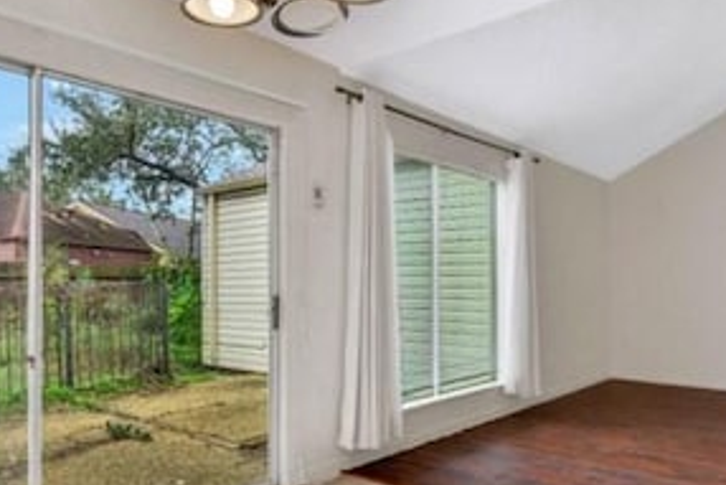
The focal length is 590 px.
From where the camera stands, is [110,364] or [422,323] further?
[422,323]

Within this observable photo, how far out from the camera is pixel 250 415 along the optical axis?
3.24 meters

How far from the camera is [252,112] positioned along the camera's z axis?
3.11m

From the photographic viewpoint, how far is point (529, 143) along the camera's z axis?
196 inches

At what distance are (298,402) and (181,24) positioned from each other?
198cm

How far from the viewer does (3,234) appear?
7.86 ft

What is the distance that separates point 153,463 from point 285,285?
1.09m

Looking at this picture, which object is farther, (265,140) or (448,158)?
(448,158)

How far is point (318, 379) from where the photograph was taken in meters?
3.35

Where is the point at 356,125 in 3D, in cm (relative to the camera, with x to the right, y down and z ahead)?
(-2, -67, 355)

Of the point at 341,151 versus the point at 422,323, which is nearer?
the point at 341,151

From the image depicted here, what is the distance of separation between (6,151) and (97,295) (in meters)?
0.68

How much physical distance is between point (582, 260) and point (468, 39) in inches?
133

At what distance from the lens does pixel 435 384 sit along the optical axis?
4.33 m

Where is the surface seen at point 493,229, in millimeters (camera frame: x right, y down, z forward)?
(1125, -84, 4938)

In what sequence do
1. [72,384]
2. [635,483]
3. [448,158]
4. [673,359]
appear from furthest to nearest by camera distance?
[673,359], [448,158], [635,483], [72,384]

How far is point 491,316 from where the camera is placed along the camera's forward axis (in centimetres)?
489

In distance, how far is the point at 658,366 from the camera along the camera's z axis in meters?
6.05

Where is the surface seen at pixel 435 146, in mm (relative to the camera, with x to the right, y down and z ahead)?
(531, -657, 4188)

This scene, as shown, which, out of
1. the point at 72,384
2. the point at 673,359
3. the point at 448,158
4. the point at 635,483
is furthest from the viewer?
the point at 673,359

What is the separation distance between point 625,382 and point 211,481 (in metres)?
4.83

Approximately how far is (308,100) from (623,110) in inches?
112

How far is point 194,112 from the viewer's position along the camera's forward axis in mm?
2991
